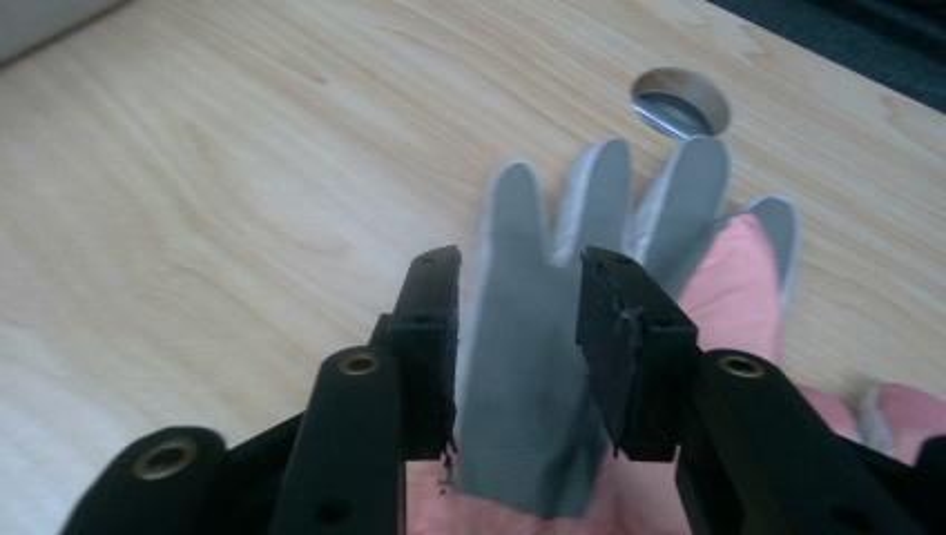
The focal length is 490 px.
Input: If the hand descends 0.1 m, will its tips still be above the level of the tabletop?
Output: No.
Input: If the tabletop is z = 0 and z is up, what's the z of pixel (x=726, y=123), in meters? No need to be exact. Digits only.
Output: 0.00
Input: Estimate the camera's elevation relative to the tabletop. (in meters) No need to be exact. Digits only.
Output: 0.17
